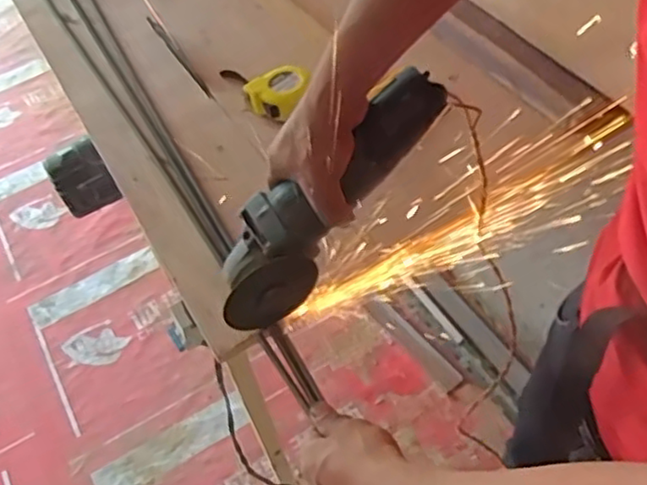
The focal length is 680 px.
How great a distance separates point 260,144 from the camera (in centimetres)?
80.0

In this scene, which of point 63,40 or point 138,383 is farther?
point 138,383

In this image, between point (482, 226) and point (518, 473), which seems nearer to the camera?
point (518, 473)

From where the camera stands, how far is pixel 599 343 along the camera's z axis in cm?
39.3

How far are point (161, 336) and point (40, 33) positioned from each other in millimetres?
809

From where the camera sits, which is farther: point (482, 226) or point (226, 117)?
point (226, 117)

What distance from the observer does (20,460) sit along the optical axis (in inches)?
56.25

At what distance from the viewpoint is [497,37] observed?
2.669ft

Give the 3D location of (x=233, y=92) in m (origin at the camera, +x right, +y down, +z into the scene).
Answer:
(-0.115, -0.192, 0.864)

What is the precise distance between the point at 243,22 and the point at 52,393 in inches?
39.91

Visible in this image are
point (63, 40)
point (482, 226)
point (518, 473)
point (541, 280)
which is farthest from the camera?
point (541, 280)

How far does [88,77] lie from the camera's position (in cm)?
91.9

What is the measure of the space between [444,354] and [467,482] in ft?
3.906

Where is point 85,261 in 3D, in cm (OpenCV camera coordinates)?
(-62.9, 5.0, 178.0)

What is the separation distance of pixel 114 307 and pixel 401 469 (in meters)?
1.364

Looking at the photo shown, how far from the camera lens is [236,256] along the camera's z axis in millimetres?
616

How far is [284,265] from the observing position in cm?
59.3

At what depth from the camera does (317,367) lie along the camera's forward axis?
1553 mm

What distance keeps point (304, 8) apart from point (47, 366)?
1.080 m

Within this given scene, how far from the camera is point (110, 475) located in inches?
55.37

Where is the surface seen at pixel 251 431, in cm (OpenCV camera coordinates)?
(-15.6, 41.0, 146.5)

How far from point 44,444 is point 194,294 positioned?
0.990m

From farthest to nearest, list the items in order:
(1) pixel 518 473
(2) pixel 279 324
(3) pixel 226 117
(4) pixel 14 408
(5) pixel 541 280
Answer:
(4) pixel 14 408 > (5) pixel 541 280 > (3) pixel 226 117 > (2) pixel 279 324 > (1) pixel 518 473
